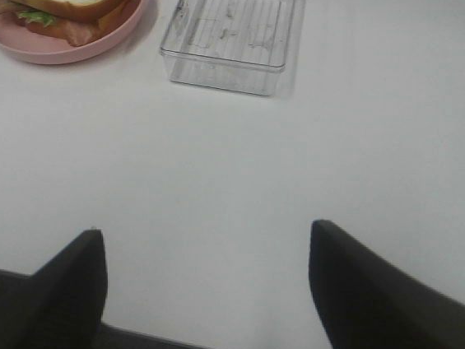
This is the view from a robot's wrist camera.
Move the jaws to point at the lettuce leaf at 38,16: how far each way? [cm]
It needs 18.1 centimeters left and 4.1 centimeters up.
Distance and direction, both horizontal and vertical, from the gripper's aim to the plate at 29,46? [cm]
Translate 19.3 centimeters left and 0.9 centimeters up.
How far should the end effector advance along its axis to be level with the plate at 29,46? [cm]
39.4 centimeters forward.
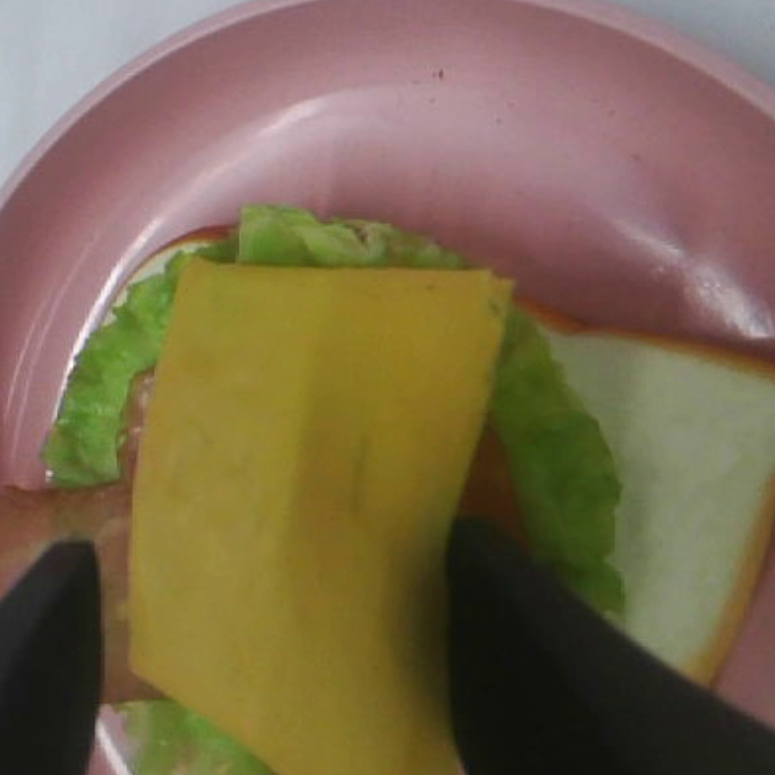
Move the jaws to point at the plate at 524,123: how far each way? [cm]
It needs 5.1 centimeters right and 4.6 centimeters up.
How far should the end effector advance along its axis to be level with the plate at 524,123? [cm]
7.9 centimeters forward.
